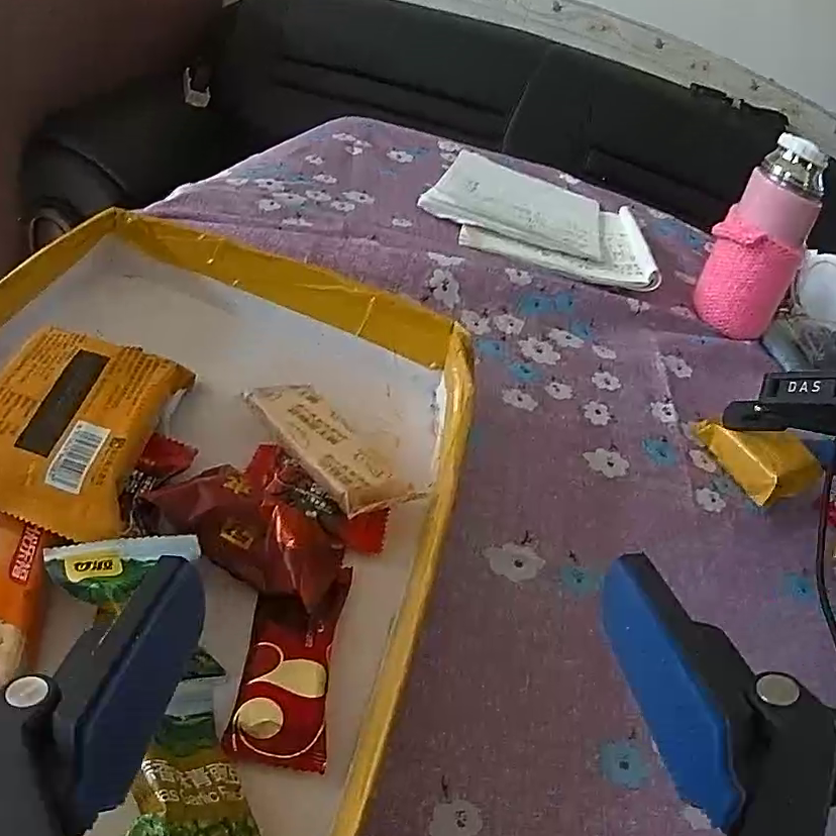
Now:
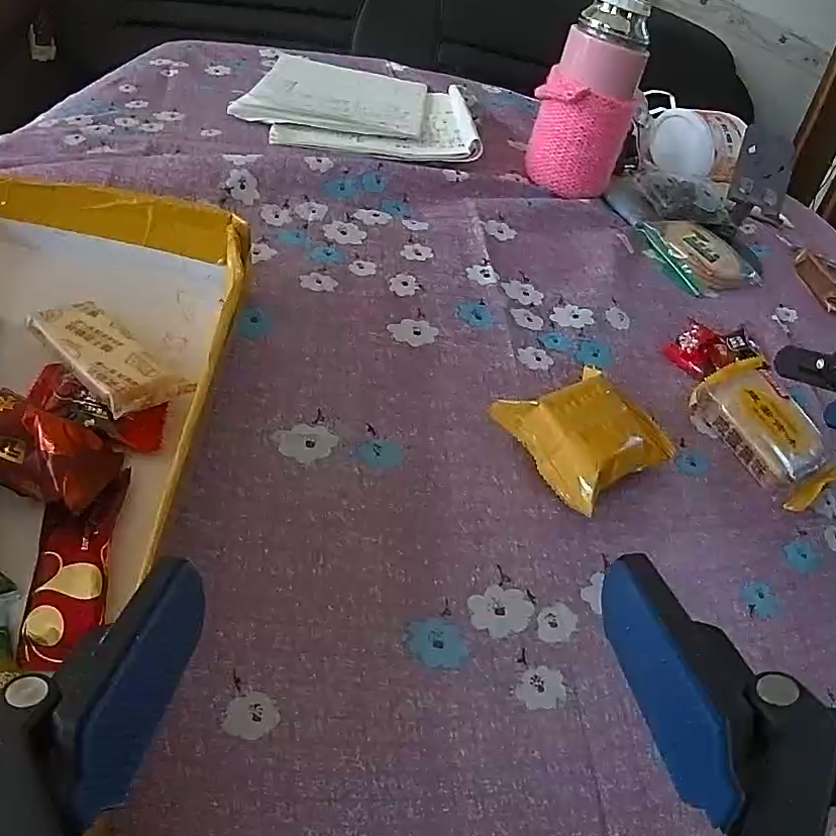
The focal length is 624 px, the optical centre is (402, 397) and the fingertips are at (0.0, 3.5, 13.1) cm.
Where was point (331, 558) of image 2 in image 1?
[535, 678]
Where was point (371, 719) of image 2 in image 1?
[562, 831]
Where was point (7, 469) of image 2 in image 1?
[229, 552]
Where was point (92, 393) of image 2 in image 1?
[319, 485]
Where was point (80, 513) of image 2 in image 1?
[311, 610]
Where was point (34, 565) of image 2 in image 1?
[247, 653]
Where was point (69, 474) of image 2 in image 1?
[305, 569]
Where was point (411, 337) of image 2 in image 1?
[605, 468]
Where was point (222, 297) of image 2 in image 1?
[440, 405]
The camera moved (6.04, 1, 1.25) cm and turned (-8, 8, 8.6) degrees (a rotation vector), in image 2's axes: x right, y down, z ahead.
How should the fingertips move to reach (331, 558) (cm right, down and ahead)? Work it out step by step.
Same point in image 1: (535, 678)
Lens distortion: too large to triangulate
Depth ≈ 22.9 cm
Right of the camera ≈ -2.7 cm
Down from the camera ≈ 6.1 cm
From the fingertips = (right, down, depth) - fingertips = (-2.7, 6.1, 22.9) - (0.0, 3.5, 13.1) = (-2.7, 2.6, 9.8) cm
Between the fingers? no
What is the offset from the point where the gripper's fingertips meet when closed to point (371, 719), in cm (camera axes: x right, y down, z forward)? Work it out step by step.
Same point in image 1: (562, 831)
Lens distortion: too large to triangulate
Depth ≈ 18.8 cm
Right of the camera ≈ -1.0 cm
Down from the camera ≈ 10.7 cm
From the fingertips = (right, down, depth) - fingertips = (-1.0, 10.7, 18.8) - (0.0, 3.5, 13.1) = (-1.0, 7.2, 5.7) cm
Between the fingers? no
